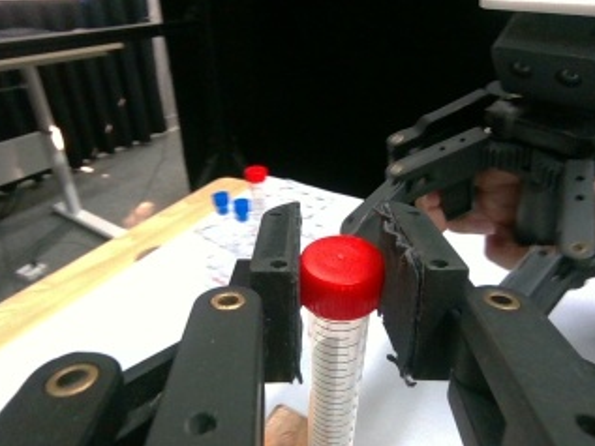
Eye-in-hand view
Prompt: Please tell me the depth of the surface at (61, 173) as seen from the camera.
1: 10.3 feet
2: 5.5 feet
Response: 2

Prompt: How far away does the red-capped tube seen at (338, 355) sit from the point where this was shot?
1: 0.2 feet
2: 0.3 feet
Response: 2

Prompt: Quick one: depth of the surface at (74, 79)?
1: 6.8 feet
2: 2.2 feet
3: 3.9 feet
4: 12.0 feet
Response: 1

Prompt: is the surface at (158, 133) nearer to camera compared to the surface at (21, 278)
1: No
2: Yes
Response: 1

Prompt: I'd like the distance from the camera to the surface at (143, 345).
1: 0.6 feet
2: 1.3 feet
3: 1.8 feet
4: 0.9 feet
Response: 2

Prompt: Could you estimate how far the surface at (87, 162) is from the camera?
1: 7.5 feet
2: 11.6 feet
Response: 1

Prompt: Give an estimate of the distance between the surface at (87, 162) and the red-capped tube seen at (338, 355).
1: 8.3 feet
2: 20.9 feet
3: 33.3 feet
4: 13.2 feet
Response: 1

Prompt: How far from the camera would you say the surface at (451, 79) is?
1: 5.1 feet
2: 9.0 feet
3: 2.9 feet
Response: 3

